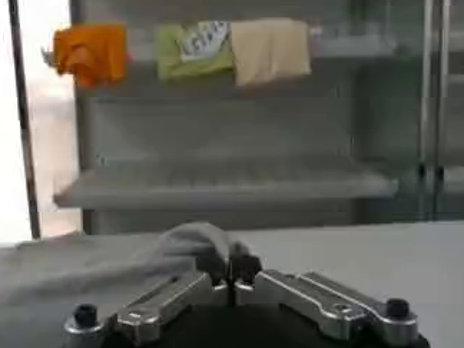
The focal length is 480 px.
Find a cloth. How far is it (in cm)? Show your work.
Location: (268, 40)
Edge pixels: (234, 54), (308, 47)
Apparent size = sqrt((308 - 234)^2 + (54 - 47)^2) = 74 px
Real size: about 18.7 cm
Depth = focal length * real size / apparent size = 480 * 18.7 / 74 = 121.3 cm
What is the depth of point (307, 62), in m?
1.187
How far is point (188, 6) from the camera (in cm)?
155.4
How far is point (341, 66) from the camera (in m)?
1.547
